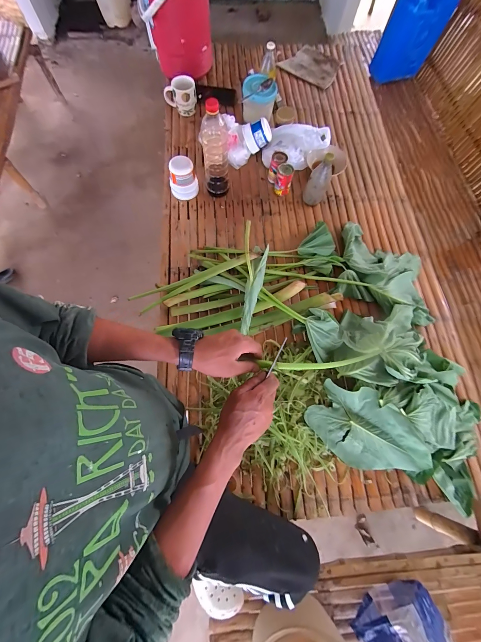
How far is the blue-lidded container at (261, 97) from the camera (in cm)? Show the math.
Edge pixels: (254, 73), (254, 122)
Real size ≈ 18.1 cm
Size in the image = 122 - 73 = 49 px
Focal length ≈ 250 px
Distance from the camera = focal length * real size / size in the image = 250 * 18.1 / 49 = 92.3 cm
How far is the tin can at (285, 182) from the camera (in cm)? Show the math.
Edge pixels: (287, 163), (279, 196)
Real size ≈ 11.6 cm
Size in the image = sqrt((287 - 279)^2 + (196 - 163)^2) = 34 px
Distance from the camera = focal length * real size / size in the image = 250 * 11.6 / 34 = 85.3 cm
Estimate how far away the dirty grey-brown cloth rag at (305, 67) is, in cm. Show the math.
Edge pixels: (279, 61), (329, 87)
Real size ≈ 24.7 cm
Size in the image = sqrt((329 - 279)^2 + (87 - 61)^2) = 56 px
Distance from the camera = focal length * real size / size in the image = 250 * 24.7 / 56 = 110.3 cm
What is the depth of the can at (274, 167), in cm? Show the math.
Edge pixels: (285, 152), (268, 181)
Real size ≈ 11.4 cm
Size in the image = sqrt((285 - 268)^2 + (181 - 152)^2) = 34 px
Distance from the camera = focal length * real size / size in the image = 250 * 11.4 / 34 = 83.8 cm
